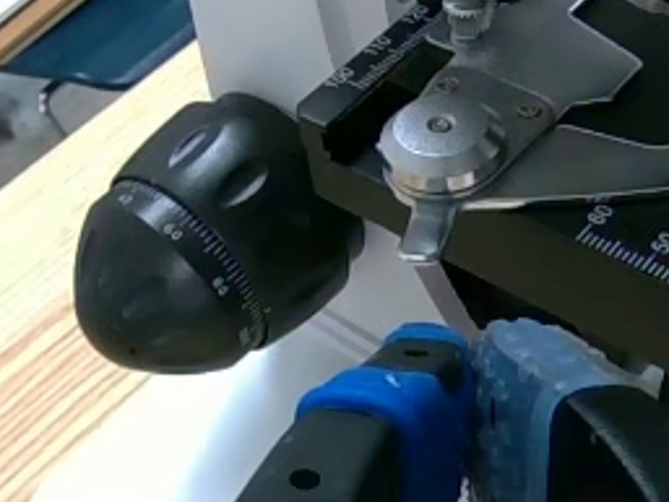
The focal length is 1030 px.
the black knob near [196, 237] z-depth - 212 mm.
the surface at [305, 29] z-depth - 206 mm.
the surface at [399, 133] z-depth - 147 mm.
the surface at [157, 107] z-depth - 486 mm.
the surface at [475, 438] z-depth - 125 mm.
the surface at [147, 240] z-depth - 213 mm.
